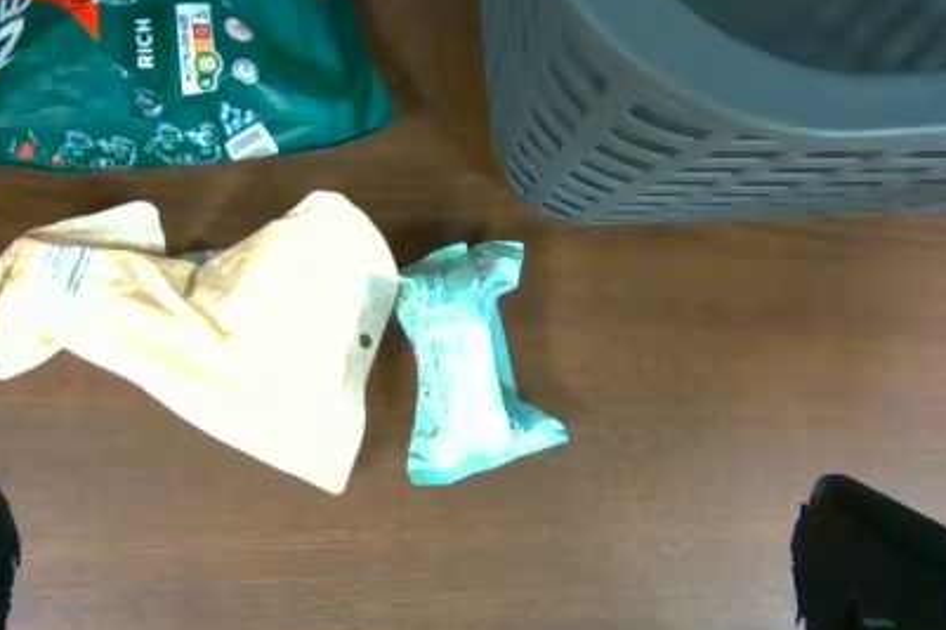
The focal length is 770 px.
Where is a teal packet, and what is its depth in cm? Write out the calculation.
Pixel: (480, 428)
Edge pixels: (439, 251), (491, 469)
Span in the image = sqrt((491 - 439)**2 + (469 - 251)**2) = 224 px
Actual span ~ 11.4 cm
Distance from the camera = focal length * actual span / span in the image = 770 * 11.4 / 224 = 39.2 cm
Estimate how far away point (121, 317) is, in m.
0.382
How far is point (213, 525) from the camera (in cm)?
39.3
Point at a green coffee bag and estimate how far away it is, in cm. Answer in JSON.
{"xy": [149, 48], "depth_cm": 36.3}
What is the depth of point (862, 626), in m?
0.084
